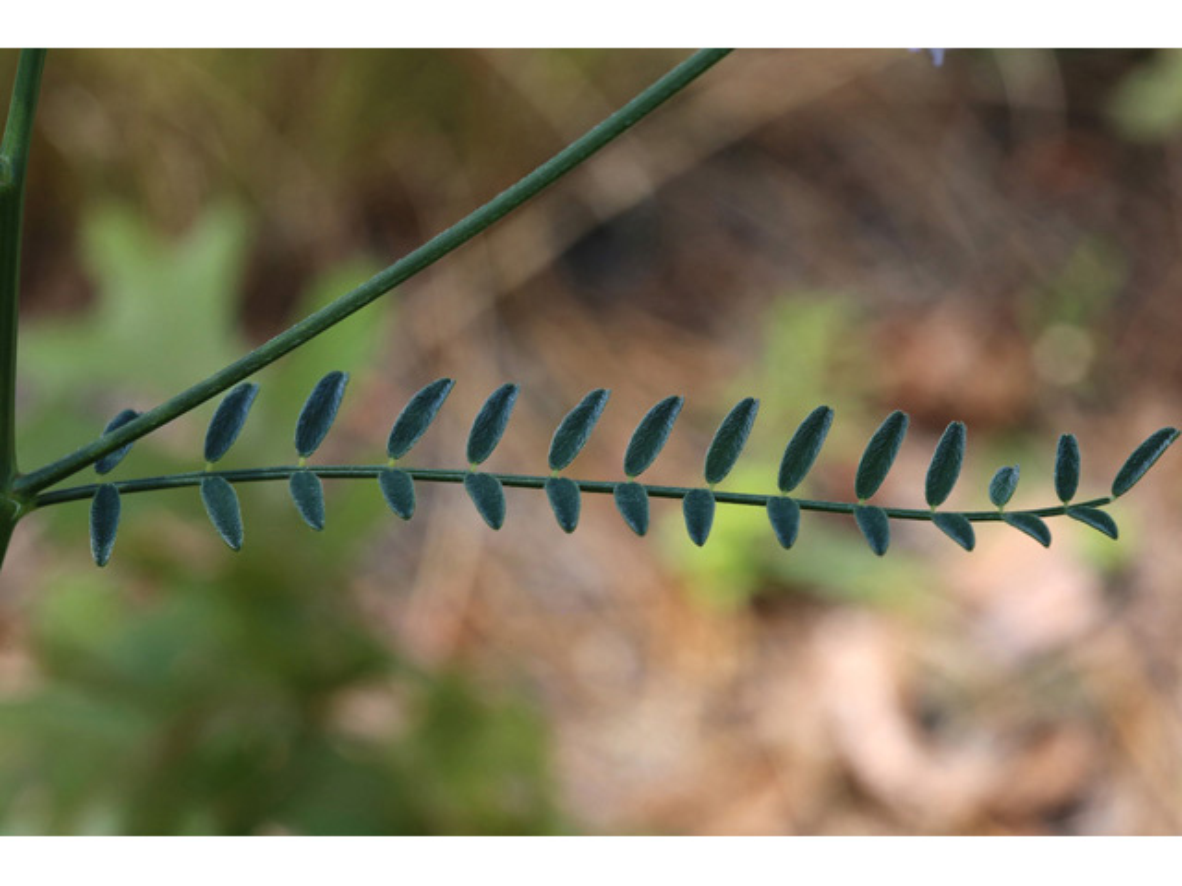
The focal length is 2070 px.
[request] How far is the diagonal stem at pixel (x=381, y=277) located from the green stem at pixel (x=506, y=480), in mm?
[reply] 22 millimetres
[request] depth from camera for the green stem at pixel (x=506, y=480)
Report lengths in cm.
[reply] 19 centimetres
